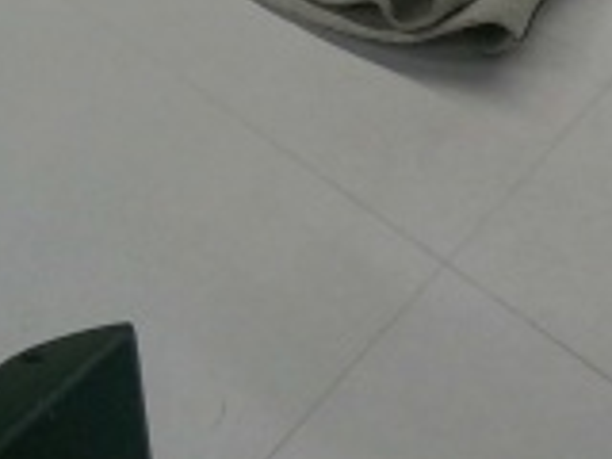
Estimate the depth separation of point (124, 70) relative to point (464, 200). Reply in plain English.
The gap is 4.7 centimetres.
How far is point (219, 177) from where the picture was taken? Reply in plain English.
Looks like 22.5 centimetres.
Is point (602, 330) nearer the camera than point (369, 78), or is it the reverse? Reply in plain English.
Point (602, 330) is in front.
What's the z-distance of point (223, 380) from the camera? Reply in plain English.
Its depth is about 19.5 centimetres.
distance camera point (239, 196)
Reply in plain English.
Around 22.0 centimetres.
